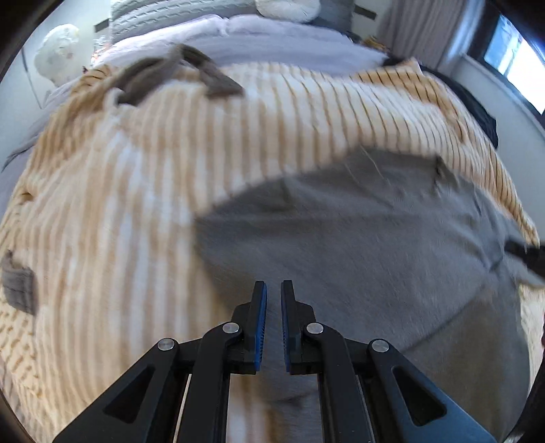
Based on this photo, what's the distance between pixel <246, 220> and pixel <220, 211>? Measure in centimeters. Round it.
Close to 2 cm.
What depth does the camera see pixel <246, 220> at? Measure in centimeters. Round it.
The camera is 17 cm from pixel <246, 220>.
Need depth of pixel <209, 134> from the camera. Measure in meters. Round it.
Maybe 0.18 m.
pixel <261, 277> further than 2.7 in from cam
Yes
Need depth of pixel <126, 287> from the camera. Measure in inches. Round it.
It's roughly 5 in from the lens.
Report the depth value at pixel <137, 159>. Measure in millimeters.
It's 167 mm away.
